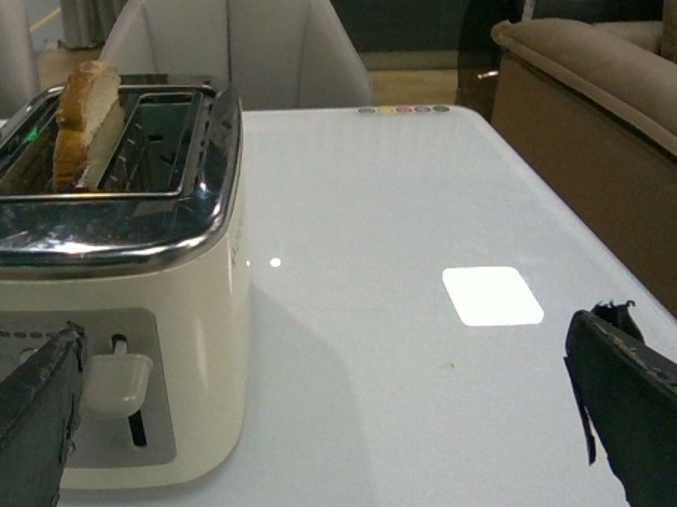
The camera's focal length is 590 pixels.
<question>What's the remaining forward stroke to the toaster? Report lengths in m. Digits only.</question>
<answer>0.126</answer>
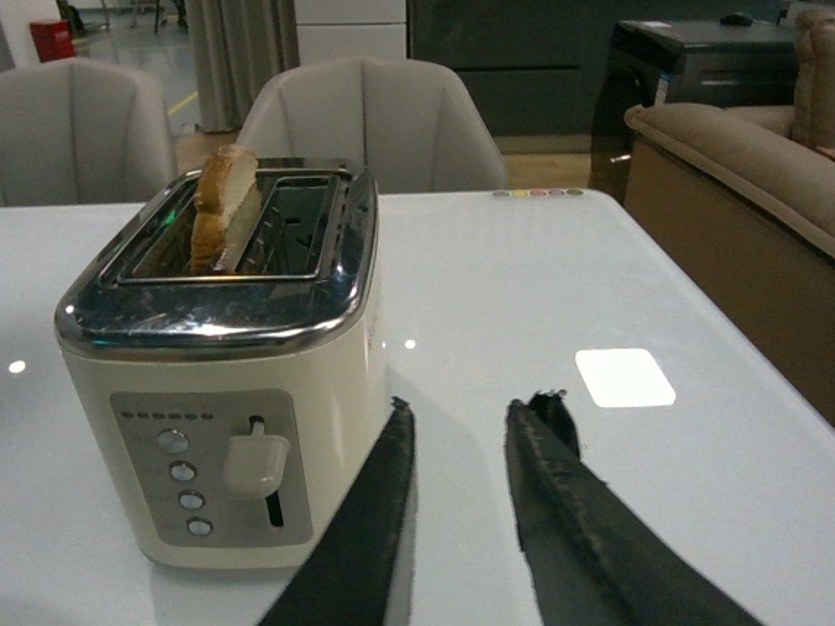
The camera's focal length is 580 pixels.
<question>What's the remaining forward stroke to the bread seen at column 226, row 194? Report lengths in m. Digits only.</question>
<answer>0.241</answer>
